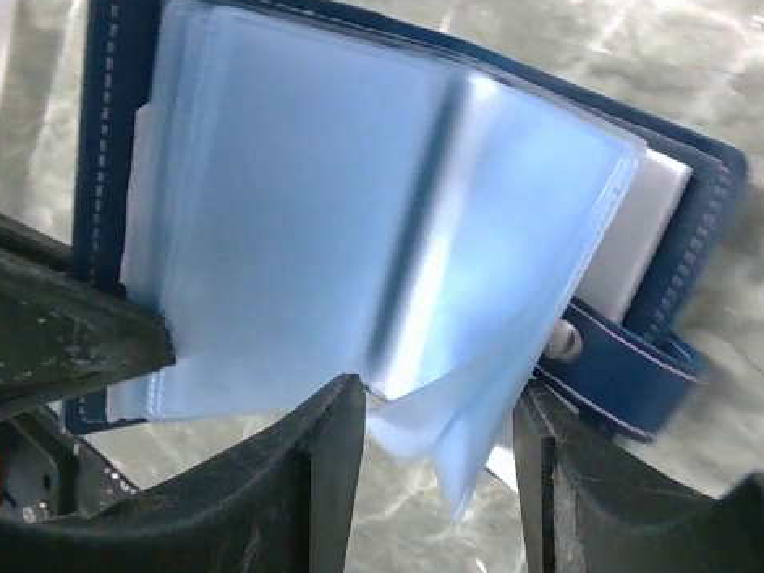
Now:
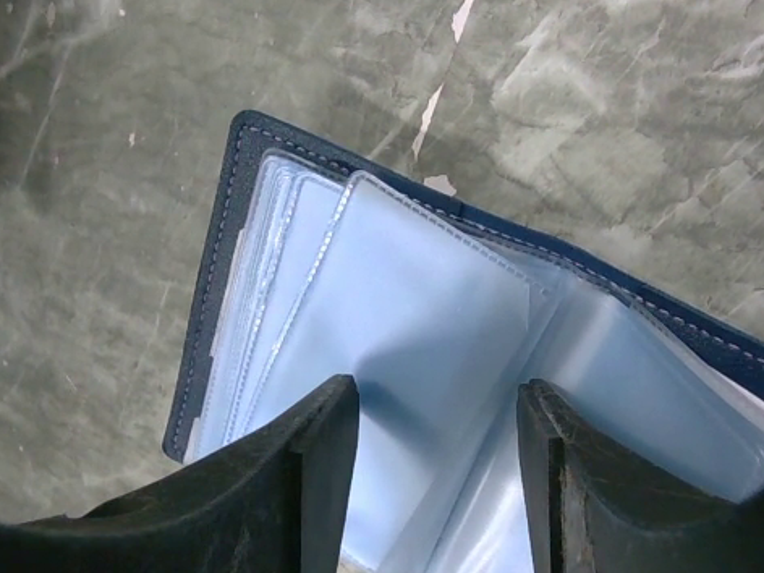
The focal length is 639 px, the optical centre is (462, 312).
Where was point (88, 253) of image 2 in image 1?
hidden
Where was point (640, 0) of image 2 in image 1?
out of view
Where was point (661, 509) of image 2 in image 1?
on the gripper
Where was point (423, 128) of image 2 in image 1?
out of view
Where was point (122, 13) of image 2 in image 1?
out of view
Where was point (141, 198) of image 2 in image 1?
hidden
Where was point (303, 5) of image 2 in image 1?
out of view
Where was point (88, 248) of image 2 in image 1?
hidden
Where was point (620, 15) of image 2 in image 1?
out of view
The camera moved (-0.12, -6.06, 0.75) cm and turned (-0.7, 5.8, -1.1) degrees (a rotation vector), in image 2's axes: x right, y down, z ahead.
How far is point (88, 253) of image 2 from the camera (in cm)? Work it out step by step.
Match in image 1: hidden, so can't triangulate
Depth by eye ~ 21.3 cm
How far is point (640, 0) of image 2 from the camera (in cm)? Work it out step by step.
Match in image 1: out of view, so can't triangulate
Depth by eye ~ 12.7 cm
